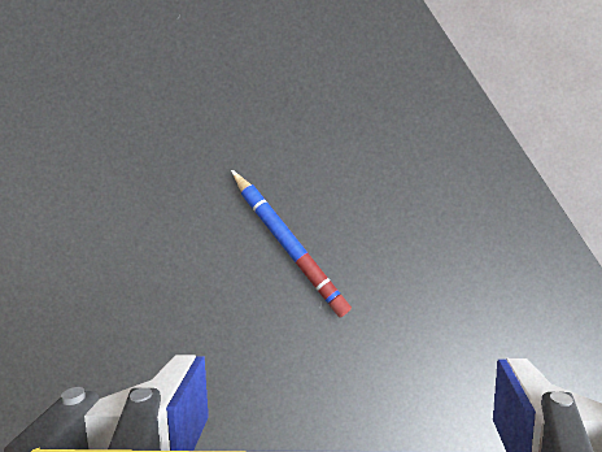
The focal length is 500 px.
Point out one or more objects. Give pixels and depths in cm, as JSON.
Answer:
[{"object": "pen", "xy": [293, 247], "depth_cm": 29.8}]

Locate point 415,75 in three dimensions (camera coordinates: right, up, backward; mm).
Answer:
(85, 111, -366)

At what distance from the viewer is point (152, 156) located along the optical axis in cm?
31.9

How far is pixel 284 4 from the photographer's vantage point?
37.4cm

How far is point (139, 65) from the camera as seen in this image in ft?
1.117

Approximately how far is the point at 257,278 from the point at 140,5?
21.2cm

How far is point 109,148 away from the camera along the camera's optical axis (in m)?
0.317

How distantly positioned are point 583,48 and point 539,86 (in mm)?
97

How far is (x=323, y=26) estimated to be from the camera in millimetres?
371

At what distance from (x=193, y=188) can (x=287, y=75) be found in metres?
0.106

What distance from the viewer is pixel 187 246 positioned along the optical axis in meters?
0.301

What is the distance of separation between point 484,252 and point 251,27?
0.227 metres

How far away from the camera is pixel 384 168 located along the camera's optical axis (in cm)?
33.5

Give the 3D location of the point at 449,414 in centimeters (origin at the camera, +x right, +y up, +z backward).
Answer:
(8.4, -10.7, -28.3)

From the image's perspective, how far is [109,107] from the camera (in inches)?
12.88
